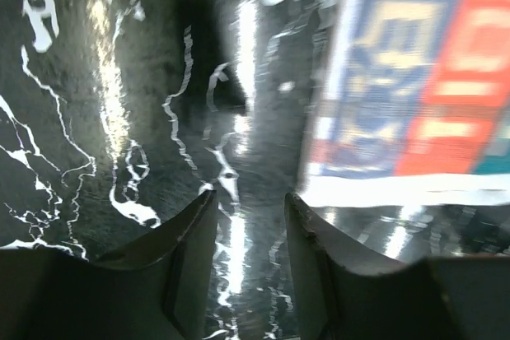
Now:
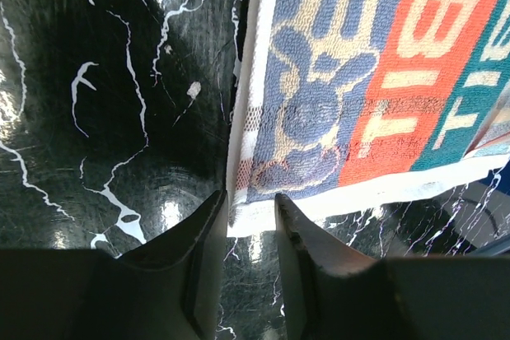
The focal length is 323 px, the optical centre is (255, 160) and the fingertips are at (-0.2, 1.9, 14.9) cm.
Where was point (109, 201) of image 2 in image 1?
[217, 160]
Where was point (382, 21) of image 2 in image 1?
[436, 42]
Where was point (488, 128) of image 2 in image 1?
out of view
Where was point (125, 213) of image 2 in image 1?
[226, 171]
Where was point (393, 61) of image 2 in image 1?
[446, 73]
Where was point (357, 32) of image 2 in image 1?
[415, 49]
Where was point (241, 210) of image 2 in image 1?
[312, 180]
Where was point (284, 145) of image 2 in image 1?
[350, 131]
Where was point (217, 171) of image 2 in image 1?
[296, 146]
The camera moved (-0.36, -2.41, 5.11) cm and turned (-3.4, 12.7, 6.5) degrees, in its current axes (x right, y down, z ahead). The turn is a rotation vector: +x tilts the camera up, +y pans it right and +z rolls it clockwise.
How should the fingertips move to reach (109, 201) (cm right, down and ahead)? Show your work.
Match in image 1: (217, 160)
Lens distortion: small
With the camera's turn undone = (217, 160) rotated by (3.4, -12.7, -6.5) degrees = (140, 149)
Parallax in y = 149 - 201 = -52 px
Pixels from centre = 149 - 160 = -11 px
Depth = (focal length * move down - pixels from centre * move ahead) / parallax = (323 * (-2.41) - (-11) * 5.11) / (-52) = (-778.43 - (-56.21)) / (-52) = -722.22 / (-52) = 13.9 cm
Right of the camera = (x - centre x) * depth / focal length = (109 - 255) * 13.9 / 323 = -6.3 cm
Down from the camera = (y - centre y) * depth / focal length = (201 - 160) * 13.9 / 323 = 1.8 cm
Offset = (right, down, depth) - fingertips = (-6.3, 1.8, 13.9) - (-0.2, 1.9, 14.9) = (-6.1, -0.1, -1.0) cm
Is that point where the fingertips would close? no
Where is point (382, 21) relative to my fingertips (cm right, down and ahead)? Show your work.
Match in image 1: (436, 42)
Lens distortion: small
With the camera's turn undone = (436, 42) rotated by (3.4, -12.7, -6.5) degrees = (340, 16)
Parallax in x = 340 - 382 = -42 px
Pixels from centre = 340 - 255 = 85 px
Depth = (focal length * move right - pixels from centre * move ahead) / parallax = (323 * (-0.36) - 85 * 5.11) / (-42) = (-116.28 - 434.35) / (-42) = -550.63 / (-42) = 13.1 cm
Right of the camera = (x - centre x) * depth / focal length = (382 - 255) * 13.1 / 323 = 5.2 cm
Down from the camera = (y - centre y) * depth / focal length = (21 - 160) * 13.1 / 323 = -5.6 cm
Offset = (right, down, depth) - fingertips = (5.2, -5.6, 13.1) - (-0.2, 1.9, 14.9) = (5.4, -7.5, -1.8) cm
Is that point where the fingertips would close? no
